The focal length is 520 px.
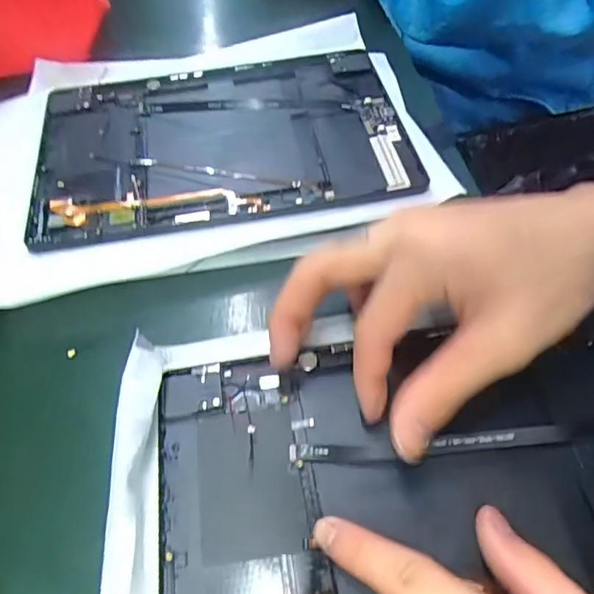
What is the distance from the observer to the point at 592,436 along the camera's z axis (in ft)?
0.766

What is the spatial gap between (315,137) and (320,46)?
0.113 meters

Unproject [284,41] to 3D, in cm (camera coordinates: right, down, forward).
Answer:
(-1.0, -19.7, 40.0)

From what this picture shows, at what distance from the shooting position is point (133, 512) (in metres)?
0.212

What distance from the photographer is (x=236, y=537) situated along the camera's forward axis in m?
0.219

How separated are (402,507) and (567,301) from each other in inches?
4.33

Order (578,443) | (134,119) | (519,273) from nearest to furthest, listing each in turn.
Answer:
(519,273), (578,443), (134,119)

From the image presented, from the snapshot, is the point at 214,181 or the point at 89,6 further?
the point at 89,6

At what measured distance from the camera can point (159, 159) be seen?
335 mm

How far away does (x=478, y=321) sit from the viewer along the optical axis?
0.662ft

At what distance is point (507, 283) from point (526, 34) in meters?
0.307

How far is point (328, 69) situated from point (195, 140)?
4.67 inches

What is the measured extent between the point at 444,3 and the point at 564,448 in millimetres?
371

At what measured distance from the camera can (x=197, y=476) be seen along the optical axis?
0.767 feet

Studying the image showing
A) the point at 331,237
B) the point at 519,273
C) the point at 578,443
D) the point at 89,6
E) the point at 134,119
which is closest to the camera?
the point at 519,273

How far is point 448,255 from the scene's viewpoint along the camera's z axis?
19.7 cm

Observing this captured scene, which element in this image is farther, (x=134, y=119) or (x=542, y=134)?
(x=542, y=134)

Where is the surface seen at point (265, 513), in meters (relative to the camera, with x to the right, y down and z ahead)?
(-0.013, 0.094, 0.224)

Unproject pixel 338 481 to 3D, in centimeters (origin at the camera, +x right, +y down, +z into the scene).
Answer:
(1.8, 8.2, 23.1)

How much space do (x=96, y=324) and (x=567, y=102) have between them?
649 millimetres

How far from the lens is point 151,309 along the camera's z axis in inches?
11.38

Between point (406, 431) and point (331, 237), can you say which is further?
point (331, 237)

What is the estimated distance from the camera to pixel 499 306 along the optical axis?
200 millimetres
